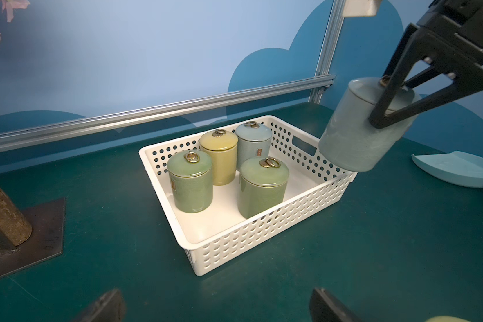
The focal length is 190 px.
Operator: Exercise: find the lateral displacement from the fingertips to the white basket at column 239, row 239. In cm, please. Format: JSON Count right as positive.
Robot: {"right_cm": 2.8}
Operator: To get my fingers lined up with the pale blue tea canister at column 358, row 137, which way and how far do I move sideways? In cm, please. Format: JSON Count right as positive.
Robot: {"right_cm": 16.5}
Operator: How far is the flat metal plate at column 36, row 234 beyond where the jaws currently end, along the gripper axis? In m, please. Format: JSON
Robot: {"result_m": 0.187}
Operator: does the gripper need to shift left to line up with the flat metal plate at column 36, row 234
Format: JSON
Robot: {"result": true}
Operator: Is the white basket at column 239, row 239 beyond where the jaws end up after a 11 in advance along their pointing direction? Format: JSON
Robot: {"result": false}
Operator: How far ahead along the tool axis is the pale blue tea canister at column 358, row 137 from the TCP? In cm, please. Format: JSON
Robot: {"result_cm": 16.3}
